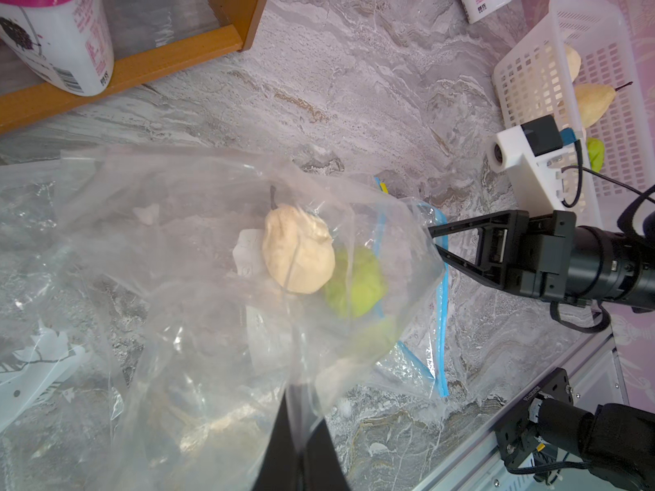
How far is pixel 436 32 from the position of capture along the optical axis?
445 mm

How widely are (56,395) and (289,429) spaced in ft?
0.823

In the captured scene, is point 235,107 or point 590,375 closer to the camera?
point 235,107

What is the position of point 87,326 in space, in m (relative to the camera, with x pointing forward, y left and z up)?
(0.213, 0.201, -0.064)

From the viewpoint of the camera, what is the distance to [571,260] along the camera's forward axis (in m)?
0.244

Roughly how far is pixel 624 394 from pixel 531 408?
356 millimetres

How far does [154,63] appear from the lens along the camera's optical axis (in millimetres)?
227

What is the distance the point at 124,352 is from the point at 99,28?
0.759 ft

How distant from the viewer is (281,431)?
0.236 ft

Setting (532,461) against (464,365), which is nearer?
(464,365)

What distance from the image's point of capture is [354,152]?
0.356 m

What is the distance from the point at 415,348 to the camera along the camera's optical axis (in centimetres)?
38.6

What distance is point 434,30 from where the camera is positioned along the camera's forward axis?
44.3 cm

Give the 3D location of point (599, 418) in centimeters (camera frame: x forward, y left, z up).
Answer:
(42.0, -37.0, -22.1)

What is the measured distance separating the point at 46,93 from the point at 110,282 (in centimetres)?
14.5

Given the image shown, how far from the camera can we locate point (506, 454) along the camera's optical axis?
17.64 inches

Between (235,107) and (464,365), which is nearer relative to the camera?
(235,107)
